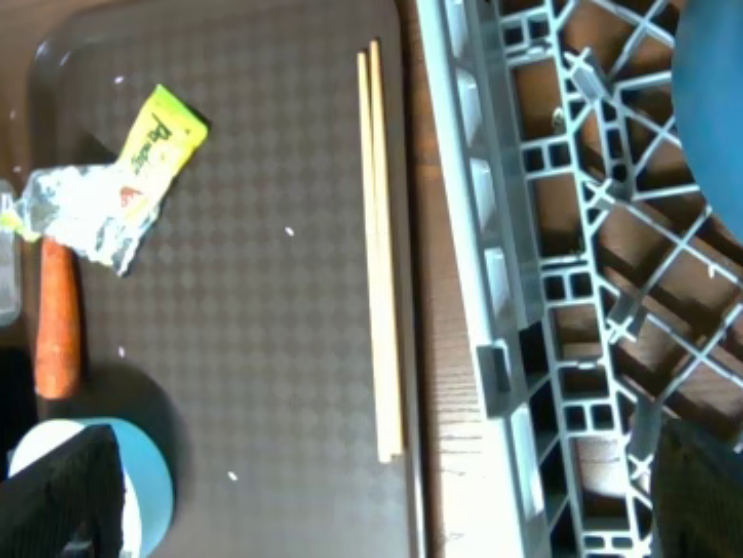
### Need to know: does aligning with the orange carrot seen at [60, 298] require a leftward move of the jaws? Return JSON.
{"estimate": true}

### Forward gap along the gripper's axis between gripper tips and the orange carrot seen at [60, 298] (inches)? Return JSON.
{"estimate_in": 13.4}

